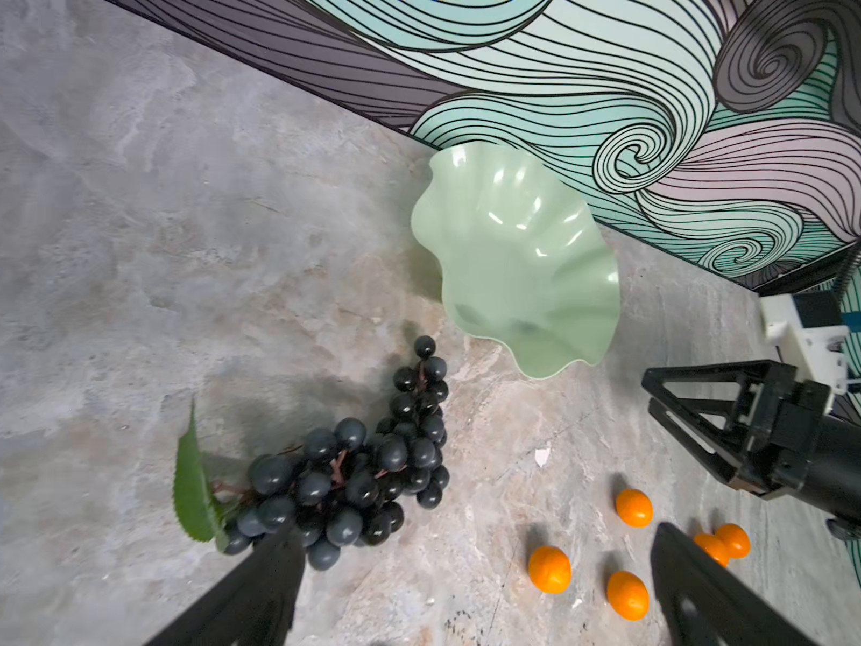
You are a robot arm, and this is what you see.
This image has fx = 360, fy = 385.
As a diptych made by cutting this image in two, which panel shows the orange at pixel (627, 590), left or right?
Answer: right
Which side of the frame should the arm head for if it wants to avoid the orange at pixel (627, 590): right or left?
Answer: left
